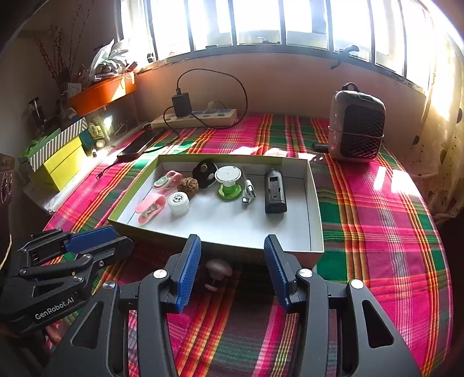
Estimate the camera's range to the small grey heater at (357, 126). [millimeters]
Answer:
224mm.
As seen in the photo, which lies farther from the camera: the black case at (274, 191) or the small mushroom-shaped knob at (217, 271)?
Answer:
The black case.
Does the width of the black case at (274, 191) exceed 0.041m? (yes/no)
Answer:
No.
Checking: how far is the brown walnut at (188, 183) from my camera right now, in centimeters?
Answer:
23.3cm.
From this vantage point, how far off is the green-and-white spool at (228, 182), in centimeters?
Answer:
21.6cm.
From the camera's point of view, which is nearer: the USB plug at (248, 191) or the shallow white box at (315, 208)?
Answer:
The shallow white box.
